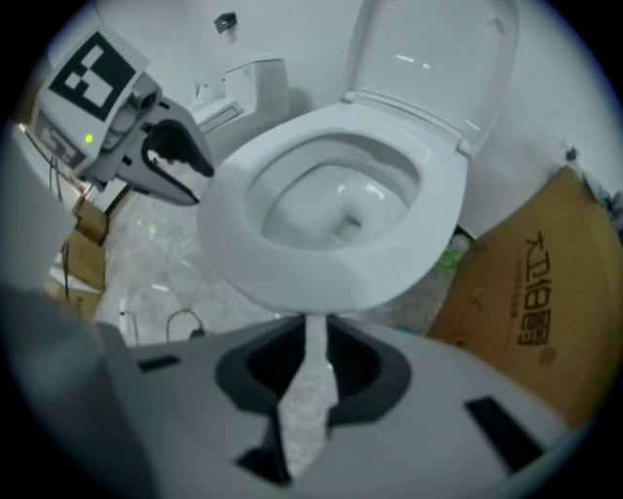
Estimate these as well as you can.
Okay, how far behind point x=389, y=178 does point x=195, y=325 sit?
Looks like 0.171 metres.
Is point x=385, y=204 or is point x=251, y=116 the farther one from the camera?
Point x=251, y=116 is more distant.
What depth would a depth sensor at the camera report for point x=396, y=119?
Maybe 0.264 metres.
I'd like the distance from the camera to point x=291, y=113.
Roughly 0.758 metres from the viewpoint.
Compute the depth of point x=271, y=153 in camera coordinates.
0.211 metres.
Report the point-to-point distance between point x=251, y=116 and point x=291, y=113.
approx 0.377 metres
